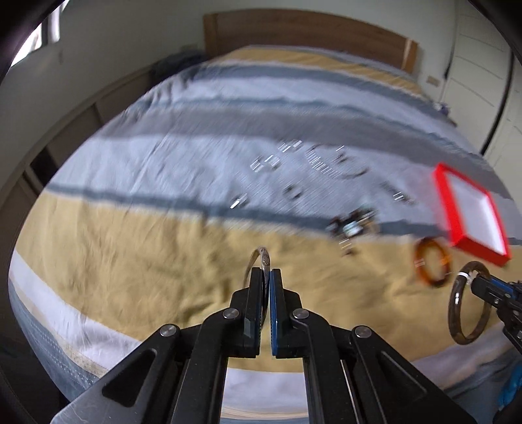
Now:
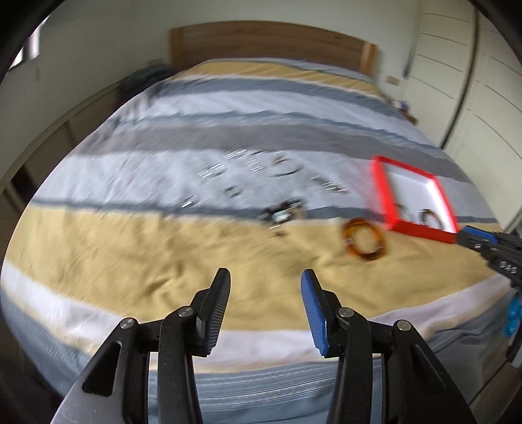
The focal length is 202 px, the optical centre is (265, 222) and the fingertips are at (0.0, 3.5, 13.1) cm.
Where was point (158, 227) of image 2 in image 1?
[198, 232]
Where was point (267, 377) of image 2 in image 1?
out of view
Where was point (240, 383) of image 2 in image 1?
out of view
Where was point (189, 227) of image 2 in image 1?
[240, 236]
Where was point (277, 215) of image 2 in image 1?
[349, 228]
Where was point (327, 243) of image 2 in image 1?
[400, 266]
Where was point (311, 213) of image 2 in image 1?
[384, 228]
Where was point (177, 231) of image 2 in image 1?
[224, 240]
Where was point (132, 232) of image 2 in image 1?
[165, 236]
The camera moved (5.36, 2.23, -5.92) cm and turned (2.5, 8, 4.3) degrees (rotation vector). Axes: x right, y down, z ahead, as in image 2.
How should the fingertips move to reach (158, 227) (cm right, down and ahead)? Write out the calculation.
Match in image 1: (198, 232)
Lens distortion: large, but it has little effect on this depth
Without the rotation = (198, 232) rotated by (-2.5, -8, -4.3) degrees = (166, 248)
Disparity in y = 248 − 227 = 21 px
Pixels from centre = 248 − 222 = 26 px
Depth = (focal length × move down − pixels from centre × move ahead) / disparity = (202 × 2.23 − 26 × (-5.92)) / 21 = (450.46 − (-153.92)) / 21 = 604.38 / 21 = 28.8 cm
Right of the camera ≈ -17.1 cm
Down from the camera ≈ 0.9 cm
From the fingertips = (right, down, depth) − fingertips = (-17.1, 0.9, 28.8) − (0.0, 3.5, 13.1) = (-17.1, -2.6, 15.7) cm
Between the fingers? no
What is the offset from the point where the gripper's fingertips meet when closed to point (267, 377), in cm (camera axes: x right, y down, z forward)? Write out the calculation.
Match in image 1: out of view, so can't triangulate
Depth ≈ 16.6 cm
Right of the camera ≈ 0.2 cm
Down from the camera ≈ 16.4 cm
From the fingertips = (right, down, depth) − fingertips = (0.2, 16.4, 16.6) − (0.0, 3.5, 13.1) = (0.2, 12.9, 3.5) cm
Between the fingers? no
